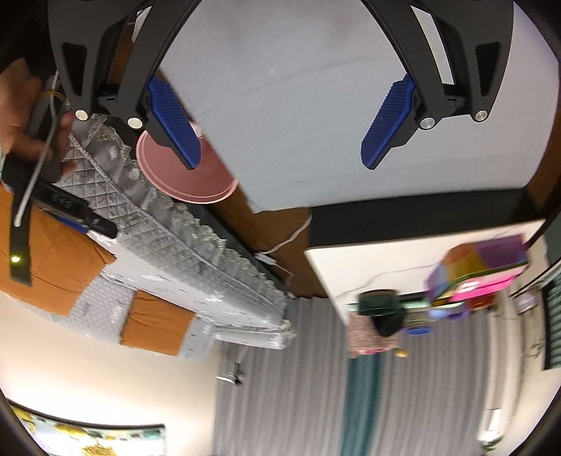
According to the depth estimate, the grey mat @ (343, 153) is 32 cm from the camera.
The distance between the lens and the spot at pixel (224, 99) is 26 cm.
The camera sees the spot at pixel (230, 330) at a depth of 174 cm.
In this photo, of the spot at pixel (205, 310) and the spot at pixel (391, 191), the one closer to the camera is the spot at pixel (391, 191).
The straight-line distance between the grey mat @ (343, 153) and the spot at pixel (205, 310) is 130 cm.
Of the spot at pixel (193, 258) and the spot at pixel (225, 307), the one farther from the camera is the spot at pixel (225, 307).
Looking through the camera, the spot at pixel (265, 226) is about 111 cm away.
